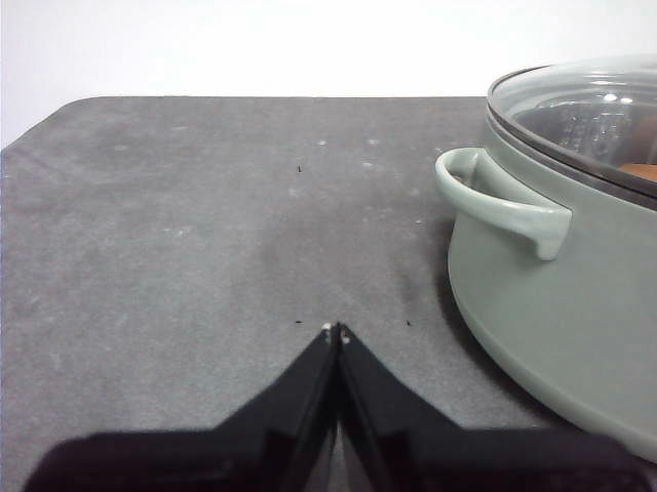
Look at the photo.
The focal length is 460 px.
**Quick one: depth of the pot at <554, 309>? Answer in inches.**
approximately 8.2 inches

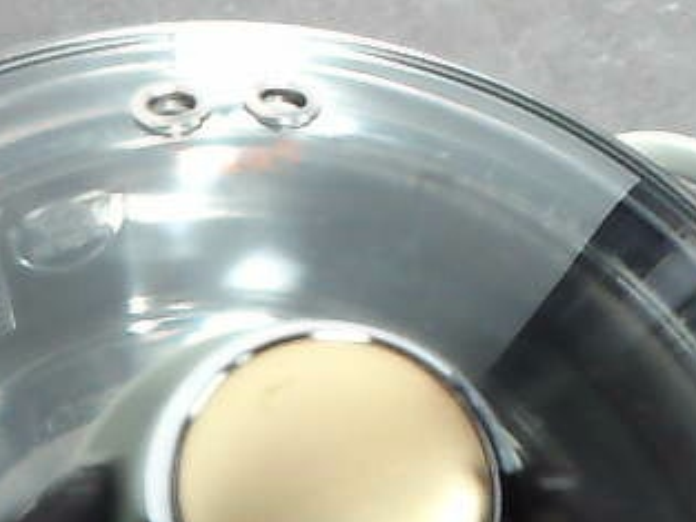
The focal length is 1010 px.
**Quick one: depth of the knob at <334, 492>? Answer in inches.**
approximately 4.7 inches

